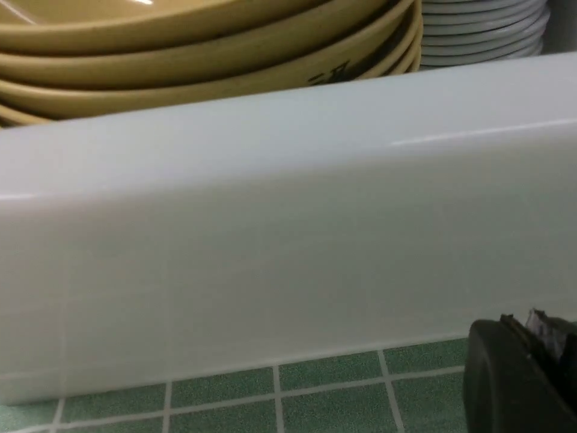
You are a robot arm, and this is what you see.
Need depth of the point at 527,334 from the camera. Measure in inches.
roughly 4.1 in
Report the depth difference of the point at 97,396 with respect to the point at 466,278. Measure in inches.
roughly 2.0 in
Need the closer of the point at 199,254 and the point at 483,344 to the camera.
the point at 483,344
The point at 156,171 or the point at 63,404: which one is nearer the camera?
the point at 156,171
